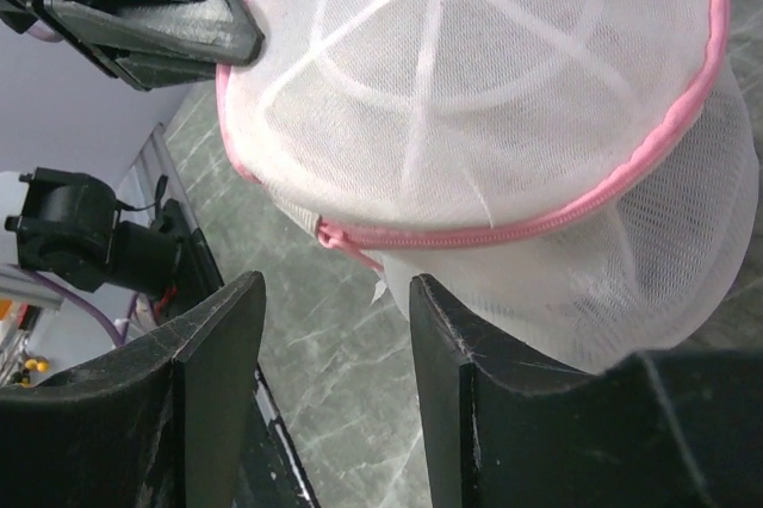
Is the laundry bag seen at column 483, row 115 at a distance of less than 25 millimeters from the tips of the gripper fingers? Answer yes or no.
no
